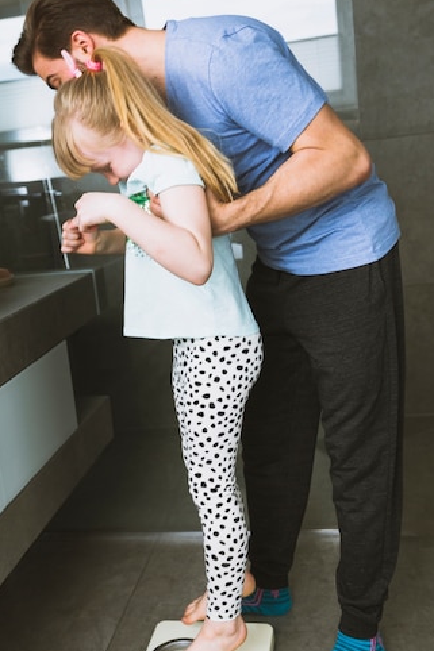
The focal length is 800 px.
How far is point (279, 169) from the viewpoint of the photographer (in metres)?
1.33

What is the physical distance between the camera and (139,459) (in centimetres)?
233

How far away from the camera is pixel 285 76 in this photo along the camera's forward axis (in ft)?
4.28

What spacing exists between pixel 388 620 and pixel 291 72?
117 cm

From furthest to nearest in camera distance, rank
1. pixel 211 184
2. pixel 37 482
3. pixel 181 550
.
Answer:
pixel 181 550
pixel 37 482
pixel 211 184

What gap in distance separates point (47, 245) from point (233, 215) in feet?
3.40

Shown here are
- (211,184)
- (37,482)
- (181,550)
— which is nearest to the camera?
(211,184)

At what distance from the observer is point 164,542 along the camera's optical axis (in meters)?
2.18

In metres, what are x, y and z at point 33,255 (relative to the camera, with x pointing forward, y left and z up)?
(2.23, 0.51, 0.19)

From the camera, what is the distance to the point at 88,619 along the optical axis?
187 centimetres

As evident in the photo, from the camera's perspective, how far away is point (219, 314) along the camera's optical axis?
1.40 meters

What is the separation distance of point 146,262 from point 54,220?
88 centimetres

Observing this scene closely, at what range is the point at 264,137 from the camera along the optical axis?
135 centimetres

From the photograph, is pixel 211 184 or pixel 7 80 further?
pixel 7 80

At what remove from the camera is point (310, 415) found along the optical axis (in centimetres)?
171

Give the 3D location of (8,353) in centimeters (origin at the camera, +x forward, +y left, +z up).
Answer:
(164, 43, -6)

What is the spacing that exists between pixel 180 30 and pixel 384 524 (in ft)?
3.19

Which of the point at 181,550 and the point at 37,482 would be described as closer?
the point at 37,482

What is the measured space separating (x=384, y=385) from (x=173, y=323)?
41 centimetres

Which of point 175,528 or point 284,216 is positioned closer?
point 284,216

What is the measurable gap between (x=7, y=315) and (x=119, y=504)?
0.85 metres

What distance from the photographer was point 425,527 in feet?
6.96

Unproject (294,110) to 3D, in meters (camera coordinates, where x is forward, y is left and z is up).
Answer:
(1.31, -0.12, 0.35)
